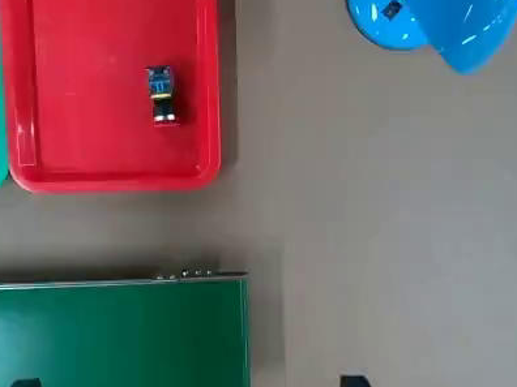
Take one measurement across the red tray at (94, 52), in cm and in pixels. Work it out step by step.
Physical span ≈ 26.1 cm
Edge pixels: (3, 55), (217, 50)
Apparent span = √((217 - 3)² + (55 - 50)²) = 214 px
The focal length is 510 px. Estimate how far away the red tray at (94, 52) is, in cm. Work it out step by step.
Depth = focal length × physical span / apparent span = 510 × 26.1 / 214 = 62.2 cm
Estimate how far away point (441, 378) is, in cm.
68.1
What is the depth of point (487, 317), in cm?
67.2
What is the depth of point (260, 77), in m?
0.643
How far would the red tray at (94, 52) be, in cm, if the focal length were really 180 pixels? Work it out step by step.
Depth = focal length × physical span / apparent span = 180 × 26.1 / 214 = 22.0 cm
